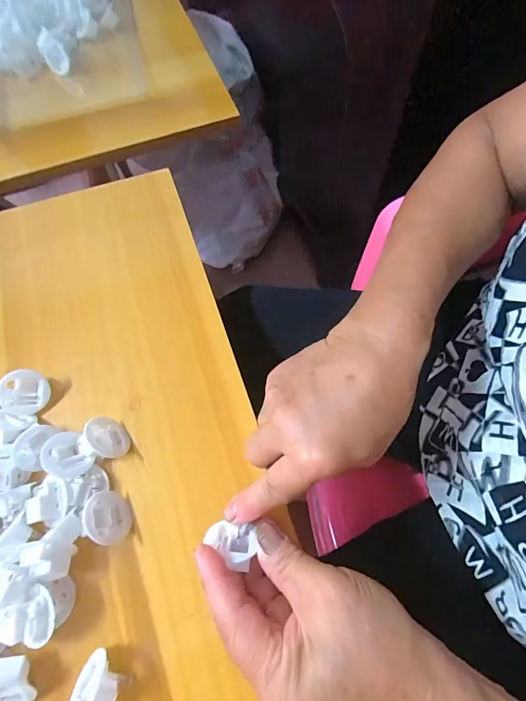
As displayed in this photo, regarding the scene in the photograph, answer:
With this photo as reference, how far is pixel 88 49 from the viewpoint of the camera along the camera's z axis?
49.0 centimetres

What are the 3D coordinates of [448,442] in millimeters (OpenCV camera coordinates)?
(149, 74, 307)

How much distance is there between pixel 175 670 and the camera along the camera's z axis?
222mm

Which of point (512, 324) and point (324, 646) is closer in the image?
point (324, 646)

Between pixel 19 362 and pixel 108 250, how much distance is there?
5.05 inches

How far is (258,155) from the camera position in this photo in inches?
34.79

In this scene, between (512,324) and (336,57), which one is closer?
(512,324)

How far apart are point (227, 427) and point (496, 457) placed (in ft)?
0.60

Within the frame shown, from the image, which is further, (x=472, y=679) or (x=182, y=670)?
(x=182, y=670)

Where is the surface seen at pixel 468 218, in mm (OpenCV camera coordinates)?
(138, -88, 257)

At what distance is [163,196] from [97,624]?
0.35m

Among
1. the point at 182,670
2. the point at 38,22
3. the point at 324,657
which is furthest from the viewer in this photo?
the point at 38,22

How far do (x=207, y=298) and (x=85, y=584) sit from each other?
8.62 inches

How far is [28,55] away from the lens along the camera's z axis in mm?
469

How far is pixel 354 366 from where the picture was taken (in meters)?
0.21

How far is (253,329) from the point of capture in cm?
37.8

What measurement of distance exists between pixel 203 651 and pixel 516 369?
0.25m

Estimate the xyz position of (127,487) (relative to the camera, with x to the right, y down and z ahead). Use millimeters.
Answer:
(-94, 95, 264)

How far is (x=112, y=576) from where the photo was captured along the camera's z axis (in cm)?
24.2

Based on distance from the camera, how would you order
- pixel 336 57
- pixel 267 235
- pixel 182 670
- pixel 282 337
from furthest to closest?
pixel 267 235
pixel 336 57
pixel 282 337
pixel 182 670

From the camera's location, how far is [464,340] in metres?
0.34

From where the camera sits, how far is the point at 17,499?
0.24m

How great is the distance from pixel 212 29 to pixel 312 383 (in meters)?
1.18
